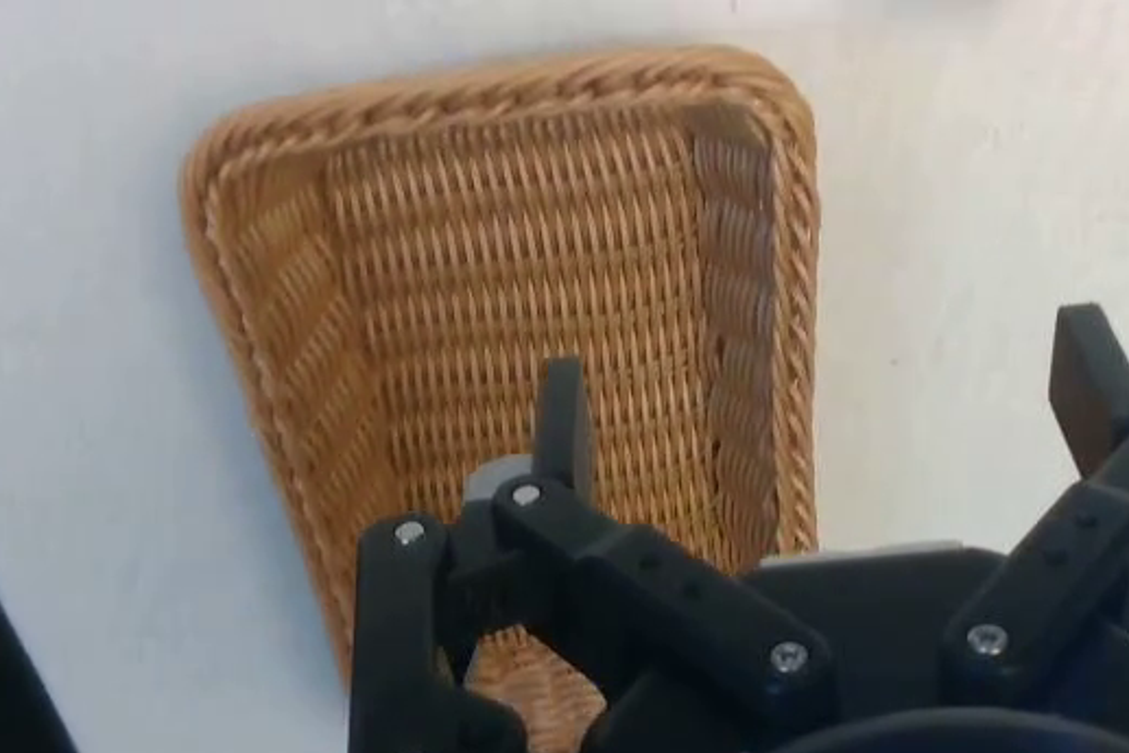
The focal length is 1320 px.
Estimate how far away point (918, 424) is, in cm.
54.1
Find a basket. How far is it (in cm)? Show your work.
Location: (402, 241)
Edge pixels: (249, 403), (815, 254)
Size in pixels = sqrt((815 - 249)^2 + (403 - 254)^2) = 585 px
True size ≈ 19.1 cm
Distance = focal length * true size / size in pixels = 1320 * 19.1 / 585 = 43.1 cm
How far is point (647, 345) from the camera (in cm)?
49.7
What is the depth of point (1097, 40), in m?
0.450
